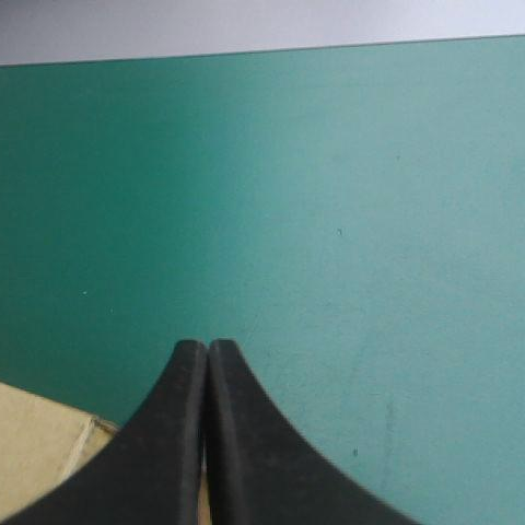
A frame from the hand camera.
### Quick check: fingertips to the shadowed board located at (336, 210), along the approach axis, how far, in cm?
34.6 cm

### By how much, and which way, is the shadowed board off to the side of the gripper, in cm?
Right by 11.6 cm

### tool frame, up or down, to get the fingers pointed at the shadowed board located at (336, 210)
Down

